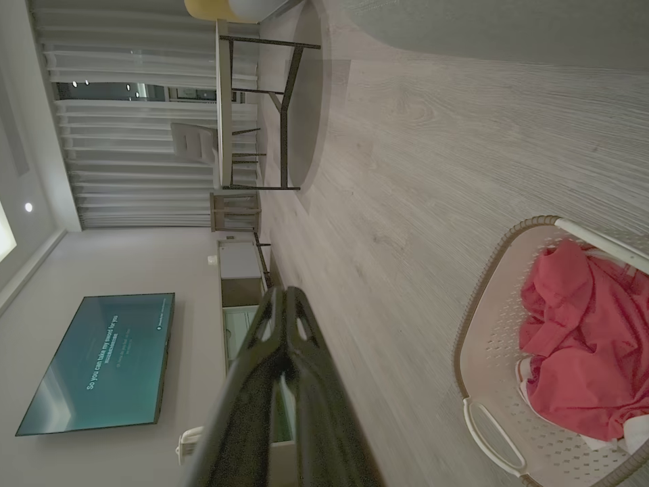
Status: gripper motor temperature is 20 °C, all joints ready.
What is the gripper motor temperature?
The gripper motor temperature is 20 °C.
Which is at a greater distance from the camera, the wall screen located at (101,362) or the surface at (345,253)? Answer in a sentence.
Of the pair the wall screen located at (101,362) and the surface at (345,253), the one farther out is the wall screen located at (101,362).
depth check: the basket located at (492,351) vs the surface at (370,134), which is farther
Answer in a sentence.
Of the basket located at (492,351) and the surface at (370,134), the more distant from the viewpoint is the surface at (370,134).
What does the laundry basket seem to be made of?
The laundry basket seems to be made of plastic.
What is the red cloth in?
The red cloth is in a pale basket with a brown rim.
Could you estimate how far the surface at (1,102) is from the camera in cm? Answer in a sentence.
Seen from the camera, the surface at (1,102) lies at a depth of 300.9 cm.
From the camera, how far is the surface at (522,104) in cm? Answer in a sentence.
Judging by eye, the surface at (522,104) is 57.6 cm from the camera.
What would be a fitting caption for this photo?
A sideways view of a living room with a laundry basket on the floor and a gripper in the foreground.
